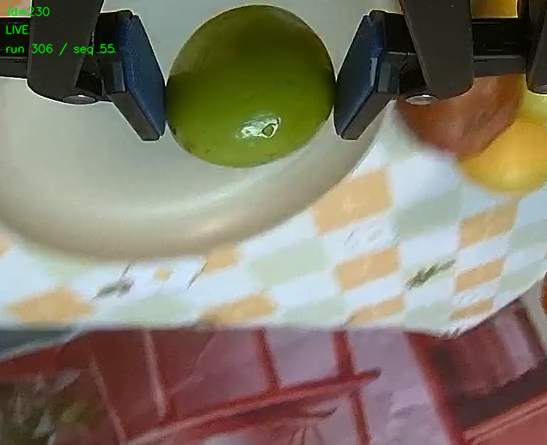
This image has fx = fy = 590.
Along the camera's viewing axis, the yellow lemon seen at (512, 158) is 12.2 inches out.
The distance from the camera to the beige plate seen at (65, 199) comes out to 11.0 inches.
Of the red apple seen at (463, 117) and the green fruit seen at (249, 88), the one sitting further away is the red apple.
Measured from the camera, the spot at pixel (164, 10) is 8.5 inches away.
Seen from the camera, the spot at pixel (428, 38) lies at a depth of 3.1 inches.
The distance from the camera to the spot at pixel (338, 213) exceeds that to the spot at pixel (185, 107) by 10.2 inches.
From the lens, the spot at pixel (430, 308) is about 23.8 inches away.
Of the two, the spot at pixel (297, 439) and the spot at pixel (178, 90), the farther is the spot at pixel (297, 439).
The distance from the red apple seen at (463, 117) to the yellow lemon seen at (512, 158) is 3.1 inches.
